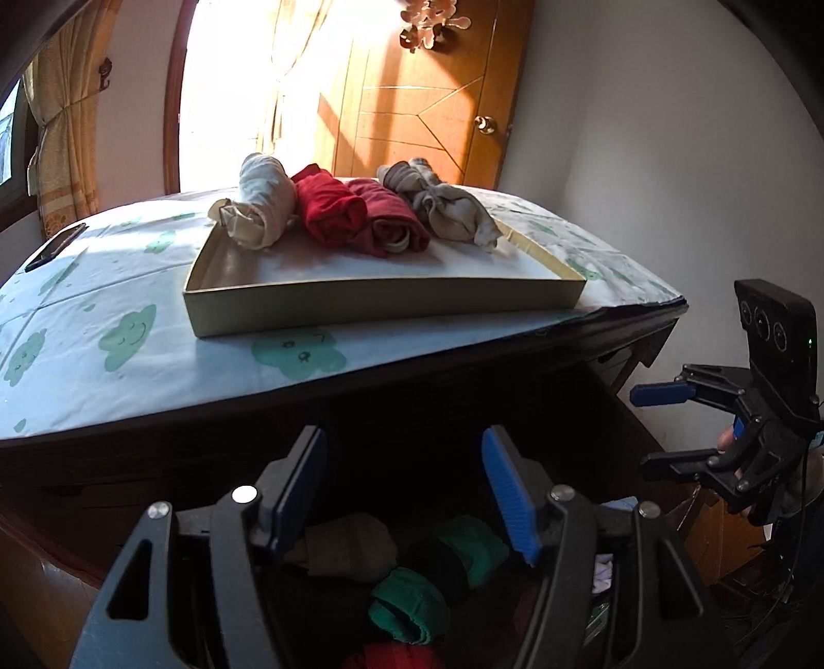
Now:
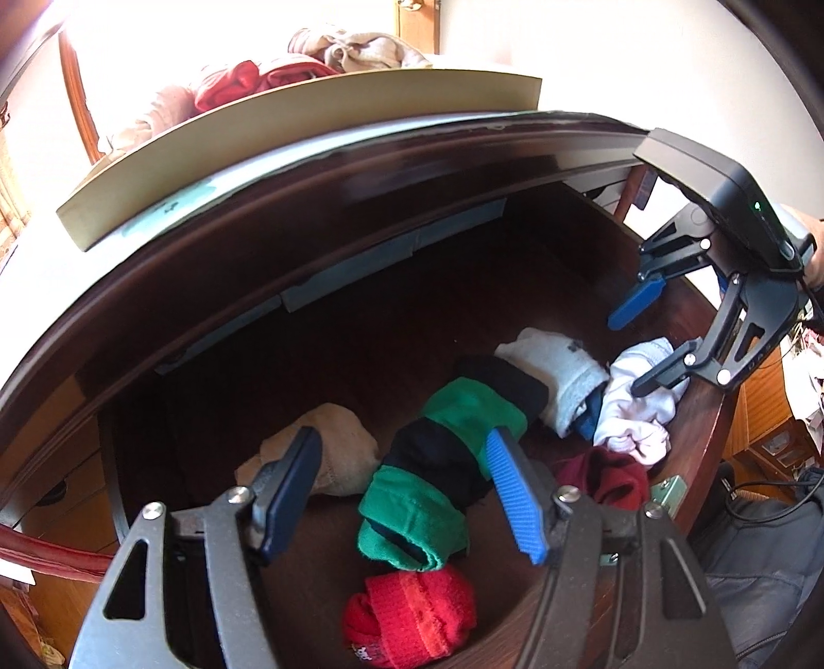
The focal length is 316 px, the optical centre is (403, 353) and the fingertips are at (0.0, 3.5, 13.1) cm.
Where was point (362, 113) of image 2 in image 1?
[445, 306]
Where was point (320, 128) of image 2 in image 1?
[411, 313]
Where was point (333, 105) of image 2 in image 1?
[426, 298]
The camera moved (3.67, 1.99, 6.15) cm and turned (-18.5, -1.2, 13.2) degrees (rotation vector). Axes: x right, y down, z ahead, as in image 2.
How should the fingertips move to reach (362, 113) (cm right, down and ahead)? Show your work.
Match in image 1: (445, 306)
Lens distortion: too large to triangulate
Depth by eye: about 12.3 cm
Right of the camera: about -2.0 cm
Down from the camera: about -11.9 cm
From the fingertips = (right, down, depth) - fingertips = (-2.0, -11.9, 12.3) - (0.0, 3.5, 13.1) = (-2.0, -15.4, -0.8) cm
Would closing now pinch that exact spot? no
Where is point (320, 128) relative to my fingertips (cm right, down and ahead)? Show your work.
Match in image 1: (411, 313)
Lens distortion: too large to triangulate
Depth by eye: about 12.0 cm
Right of the camera: about -4.0 cm
Down from the camera: about -10.9 cm
From the fingertips = (right, down, depth) - fingertips = (-4.0, -10.9, 12.0) - (0.0, 3.5, 13.1) = (-4.0, -14.4, -1.1) cm
Would closing now pinch that exact spot? no
